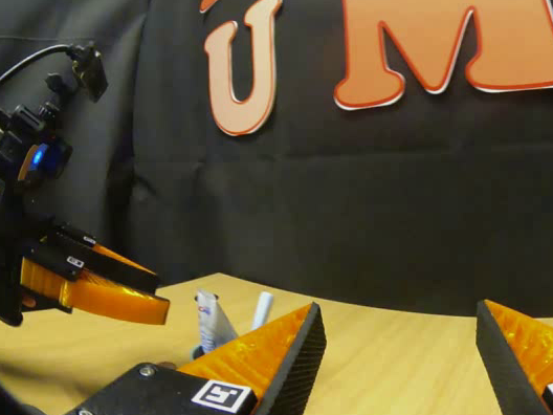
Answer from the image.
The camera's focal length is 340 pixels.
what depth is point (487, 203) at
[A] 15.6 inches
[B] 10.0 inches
[A] 15.6 inches
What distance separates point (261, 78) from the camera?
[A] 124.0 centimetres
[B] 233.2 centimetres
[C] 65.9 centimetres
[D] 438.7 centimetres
[C] 65.9 centimetres
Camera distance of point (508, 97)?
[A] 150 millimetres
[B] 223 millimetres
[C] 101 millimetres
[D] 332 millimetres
[D] 332 millimetres
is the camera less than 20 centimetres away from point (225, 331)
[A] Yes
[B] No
[B] No
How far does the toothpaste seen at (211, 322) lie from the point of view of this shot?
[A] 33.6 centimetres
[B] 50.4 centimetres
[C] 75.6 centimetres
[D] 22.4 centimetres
[A] 33.6 centimetres
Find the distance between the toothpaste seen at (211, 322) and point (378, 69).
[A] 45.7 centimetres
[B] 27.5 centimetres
[A] 45.7 centimetres
